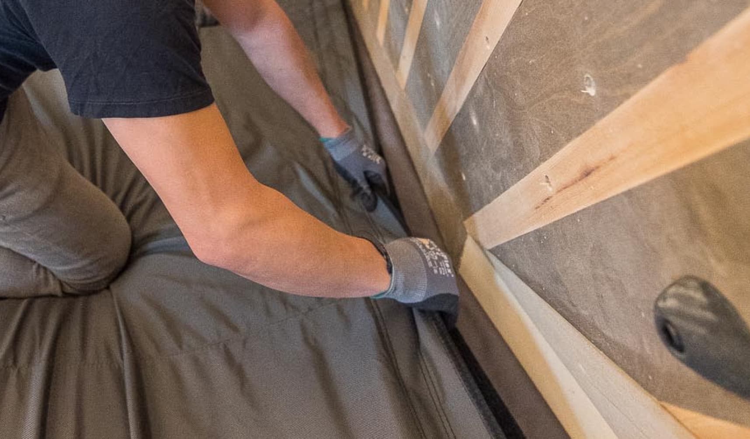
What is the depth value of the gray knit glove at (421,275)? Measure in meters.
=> 0.823 m.
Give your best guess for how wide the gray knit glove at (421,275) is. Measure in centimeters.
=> 8.9 cm.
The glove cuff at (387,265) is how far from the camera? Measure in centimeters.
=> 80.7 cm.
